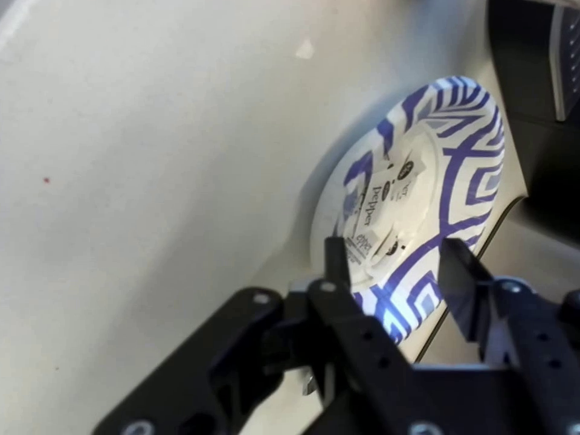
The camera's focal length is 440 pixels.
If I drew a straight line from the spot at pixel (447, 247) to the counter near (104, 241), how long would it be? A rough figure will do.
12 centimeters
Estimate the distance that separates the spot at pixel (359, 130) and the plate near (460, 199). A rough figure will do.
8 centimeters
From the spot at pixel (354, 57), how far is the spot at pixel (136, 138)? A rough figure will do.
10 centimeters
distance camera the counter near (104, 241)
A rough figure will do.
15 centimeters
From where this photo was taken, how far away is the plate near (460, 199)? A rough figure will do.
25 centimeters
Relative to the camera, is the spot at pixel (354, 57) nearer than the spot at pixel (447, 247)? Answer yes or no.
No
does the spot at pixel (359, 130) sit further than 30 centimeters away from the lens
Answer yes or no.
No
